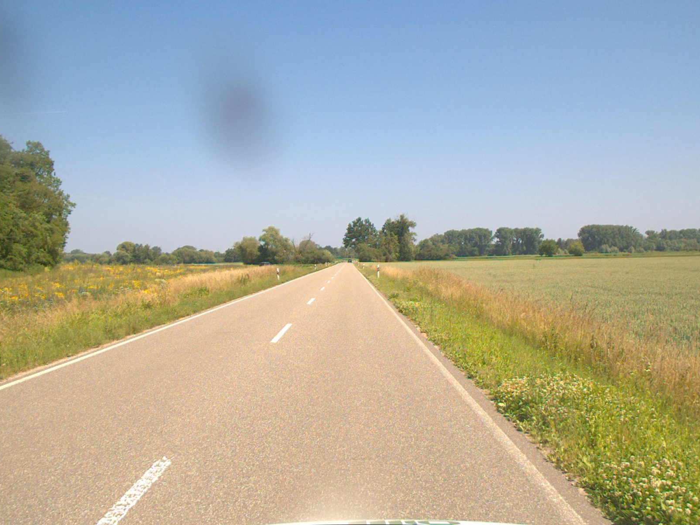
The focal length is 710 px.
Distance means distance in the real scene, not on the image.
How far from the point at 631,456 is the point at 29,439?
4.90 metres

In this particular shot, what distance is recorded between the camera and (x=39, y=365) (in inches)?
409

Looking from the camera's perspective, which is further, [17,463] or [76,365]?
[76,365]

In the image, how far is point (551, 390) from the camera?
7.03 m

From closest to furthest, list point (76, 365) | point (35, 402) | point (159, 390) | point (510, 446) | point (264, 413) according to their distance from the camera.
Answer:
point (510, 446) < point (264, 413) < point (35, 402) < point (159, 390) < point (76, 365)

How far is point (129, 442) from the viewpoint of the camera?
6016mm

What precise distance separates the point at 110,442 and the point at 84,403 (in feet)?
6.10

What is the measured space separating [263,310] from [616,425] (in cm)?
1707

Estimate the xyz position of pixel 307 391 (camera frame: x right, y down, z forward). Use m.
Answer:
(-0.50, 1.46, 8.39)

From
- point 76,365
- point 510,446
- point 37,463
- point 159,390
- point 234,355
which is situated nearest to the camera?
point 37,463

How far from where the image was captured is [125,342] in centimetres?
1369

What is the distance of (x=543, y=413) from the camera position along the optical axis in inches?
266

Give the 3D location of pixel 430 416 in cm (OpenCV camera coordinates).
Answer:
(80, 146, 700)

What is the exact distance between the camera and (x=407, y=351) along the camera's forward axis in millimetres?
12112

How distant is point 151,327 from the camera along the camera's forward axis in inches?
649

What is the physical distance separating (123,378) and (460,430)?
497 centimetres

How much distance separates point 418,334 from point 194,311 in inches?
355

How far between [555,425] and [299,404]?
9.02 ft

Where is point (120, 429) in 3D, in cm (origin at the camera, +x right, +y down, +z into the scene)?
(-211, 146, 654)

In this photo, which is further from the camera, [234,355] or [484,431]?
[234,355]

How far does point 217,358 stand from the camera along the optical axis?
11.3 meters

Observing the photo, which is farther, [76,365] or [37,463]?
[76,365]

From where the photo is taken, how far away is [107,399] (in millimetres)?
8008
